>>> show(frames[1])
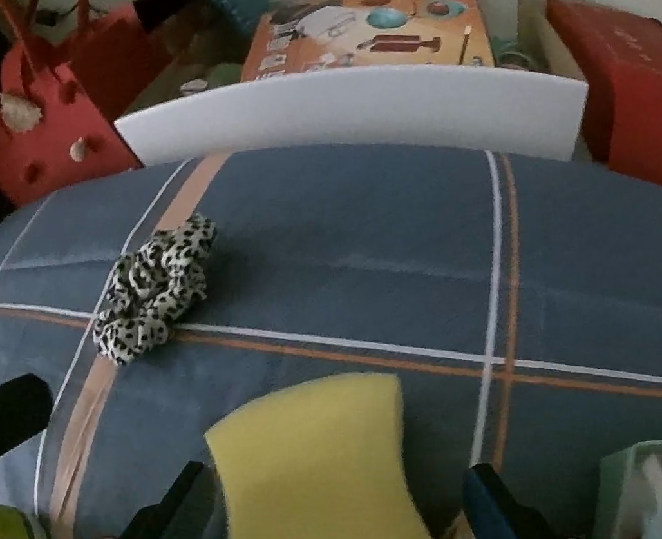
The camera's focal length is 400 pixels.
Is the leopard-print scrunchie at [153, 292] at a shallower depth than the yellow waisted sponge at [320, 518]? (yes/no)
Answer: no
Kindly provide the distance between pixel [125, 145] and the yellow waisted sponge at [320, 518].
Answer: 0.399 metres
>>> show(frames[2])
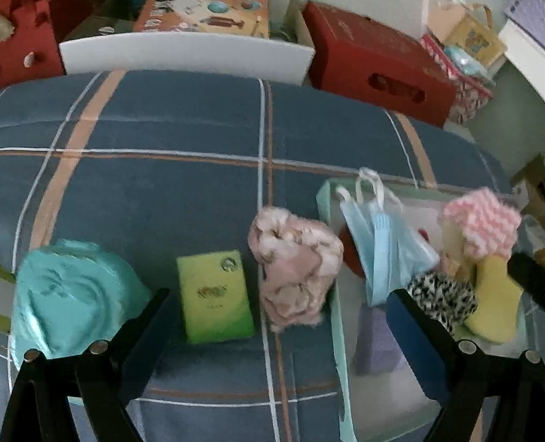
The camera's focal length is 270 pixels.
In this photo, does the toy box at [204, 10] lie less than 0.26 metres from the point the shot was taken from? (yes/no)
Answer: no
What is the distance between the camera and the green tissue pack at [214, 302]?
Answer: 0.174 metres
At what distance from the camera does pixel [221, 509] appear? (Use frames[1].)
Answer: 0.142 metres
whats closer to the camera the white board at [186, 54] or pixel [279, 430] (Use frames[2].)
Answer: pixel [279, 430]
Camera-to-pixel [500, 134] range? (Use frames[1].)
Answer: 0.269 metres
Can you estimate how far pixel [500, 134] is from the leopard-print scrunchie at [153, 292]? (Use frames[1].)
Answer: 0.258 metres
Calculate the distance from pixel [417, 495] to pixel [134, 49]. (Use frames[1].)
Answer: 0.476 metres
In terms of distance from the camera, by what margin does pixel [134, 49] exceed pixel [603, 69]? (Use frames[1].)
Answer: 0.093 metres
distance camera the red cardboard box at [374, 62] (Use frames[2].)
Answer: 0.402 metres
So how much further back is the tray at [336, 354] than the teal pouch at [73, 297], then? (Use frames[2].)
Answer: 0.090 metres
